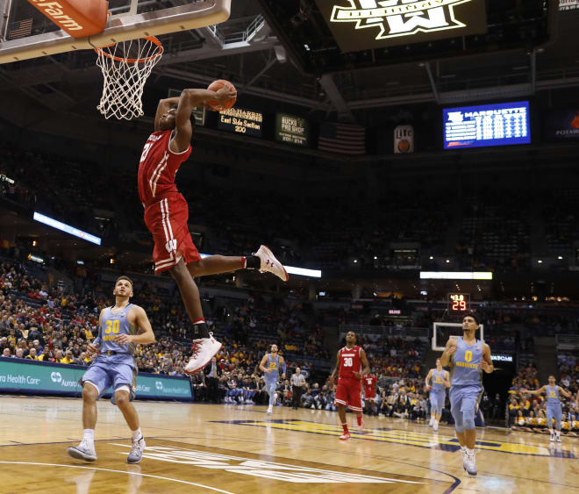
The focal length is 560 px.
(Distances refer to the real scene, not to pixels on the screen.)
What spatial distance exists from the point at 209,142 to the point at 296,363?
1403 cm

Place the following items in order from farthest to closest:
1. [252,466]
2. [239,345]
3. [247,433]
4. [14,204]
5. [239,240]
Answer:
[239,240] → [239,345] → [14,204] → [247,433] → [252,466]

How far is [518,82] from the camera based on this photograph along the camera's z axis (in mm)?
28938

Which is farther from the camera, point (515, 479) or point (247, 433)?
point (247, 433)

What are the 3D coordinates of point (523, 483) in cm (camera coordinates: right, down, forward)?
(240, 244, 573)

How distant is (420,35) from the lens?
1128 cm

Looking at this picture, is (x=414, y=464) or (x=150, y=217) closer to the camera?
(x=150, y=217)

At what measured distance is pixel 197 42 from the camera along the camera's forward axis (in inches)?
923

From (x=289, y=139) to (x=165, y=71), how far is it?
21.7 ft

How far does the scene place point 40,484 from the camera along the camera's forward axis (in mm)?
3695

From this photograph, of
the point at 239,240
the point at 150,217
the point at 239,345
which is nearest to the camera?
the point at 150,217

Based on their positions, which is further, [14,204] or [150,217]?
[14,204]

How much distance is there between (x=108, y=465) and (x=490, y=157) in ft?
106

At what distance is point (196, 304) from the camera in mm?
4402

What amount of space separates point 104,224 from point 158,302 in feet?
15.8

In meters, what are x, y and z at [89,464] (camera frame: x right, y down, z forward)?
(-1.68, 1.83, 4.69)

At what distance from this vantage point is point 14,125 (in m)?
28.4

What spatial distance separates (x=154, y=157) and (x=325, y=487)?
299 cm

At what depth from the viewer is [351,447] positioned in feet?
27.6

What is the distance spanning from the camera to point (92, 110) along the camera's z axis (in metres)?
29.0

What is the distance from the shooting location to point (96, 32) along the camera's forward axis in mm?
5820

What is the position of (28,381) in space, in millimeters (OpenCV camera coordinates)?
(-6167, 3172, 13180)

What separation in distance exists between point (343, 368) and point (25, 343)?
28.8 ft
